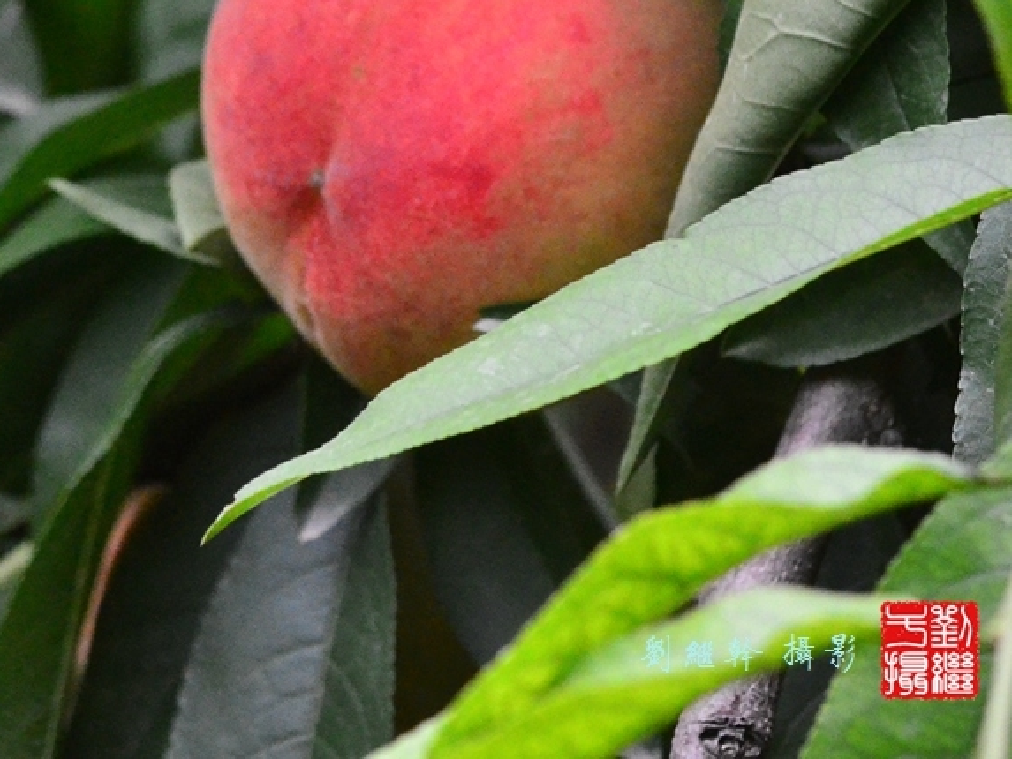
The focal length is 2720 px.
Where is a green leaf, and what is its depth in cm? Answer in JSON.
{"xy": [680, 292], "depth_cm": 30.1}
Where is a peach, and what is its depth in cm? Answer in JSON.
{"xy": [449, 99], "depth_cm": 36.8}
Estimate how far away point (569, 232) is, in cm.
36.6
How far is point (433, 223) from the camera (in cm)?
36.9
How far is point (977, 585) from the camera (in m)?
0.275
